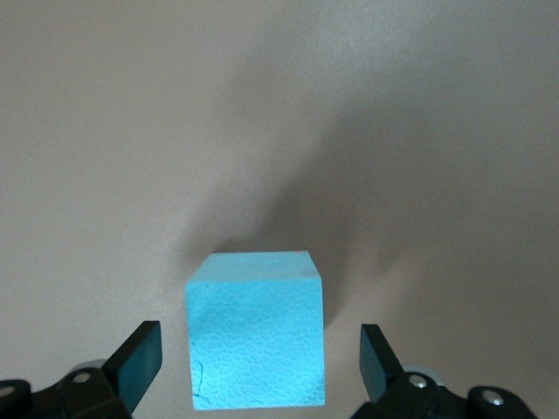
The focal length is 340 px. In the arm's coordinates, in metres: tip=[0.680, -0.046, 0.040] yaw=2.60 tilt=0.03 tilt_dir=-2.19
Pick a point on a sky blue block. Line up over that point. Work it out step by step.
Sky blue block: at (255, 330)
Where the gripper would land: (261, 341)
Gap right in the image ~ 0.000 m
Gap up in the image ~ 0.019 m
Image right, in the arm's axes = (cos(yaw), sin(yaw)) = (cos(2.60), sin(2.60)) = (-0.857, 0.516)
Image up, in the arm's axes = (-sin(yaw), cos(yaw)) = (-0.516, -0.857)
Move = gap right * image right + gap up * image up = 0.000 * (-0.857, 0.516) + 0.019 * (-0.516, -0.857) = (-0.010, -0.016) m
Target = tip + move = (0.680, -0.046) + (-0.010, -0.016) = (0.670, -0.062) m
Length of the move = sqrt((-0.010)**2 + (-0.016)**2) = 0.019 m
Already lined up (within 0.02 m)? 0.019 < 0.02, so yes
